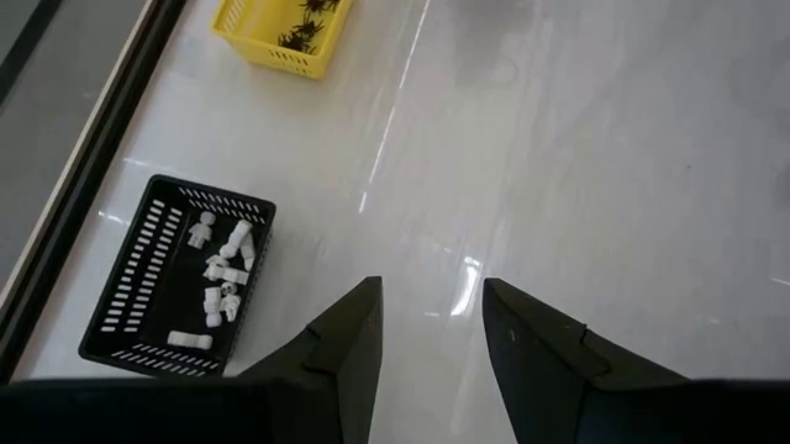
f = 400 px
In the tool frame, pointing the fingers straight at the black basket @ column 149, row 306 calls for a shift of 236 millimeters left and 136 millimeters down.
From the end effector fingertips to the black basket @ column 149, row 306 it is 347 millimeters.
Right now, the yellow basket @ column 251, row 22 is 432 millimeters from the gripper tips.
